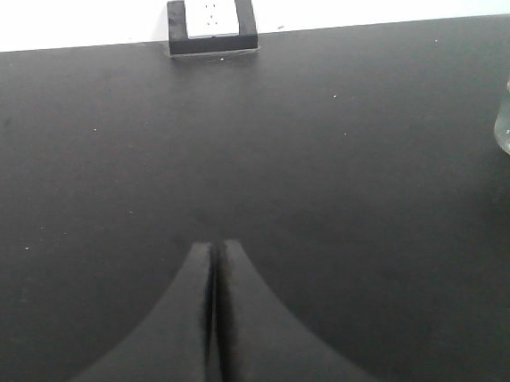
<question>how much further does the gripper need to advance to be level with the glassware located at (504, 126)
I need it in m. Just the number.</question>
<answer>0.279</answer>
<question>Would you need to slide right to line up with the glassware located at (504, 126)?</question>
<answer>yes</answer>
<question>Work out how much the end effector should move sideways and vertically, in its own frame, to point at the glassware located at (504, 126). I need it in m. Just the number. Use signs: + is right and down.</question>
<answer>[0.267, 0.048]</answer>
